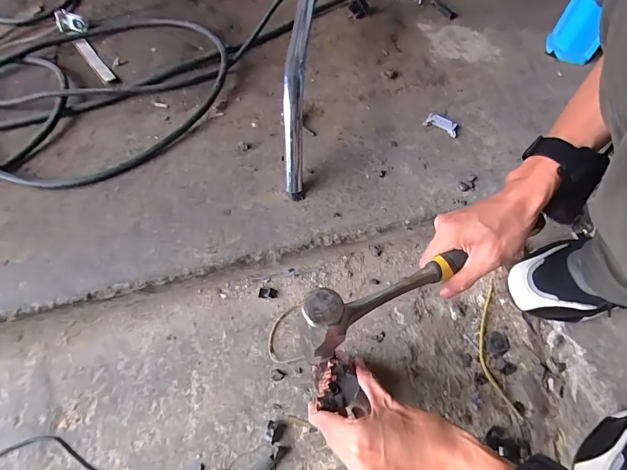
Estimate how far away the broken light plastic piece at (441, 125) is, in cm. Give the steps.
Edges: (424, 121), (457, 135)
True size ≈ 5.8 cm
Size in the image = sqrt((457 - 424)^2 + (135 - 121)^2) = 36 px
Focal length ≈ 370 px
Depth = focal length * true size / size in the image = 370 * 5.8 / 36 = 59.6 cm
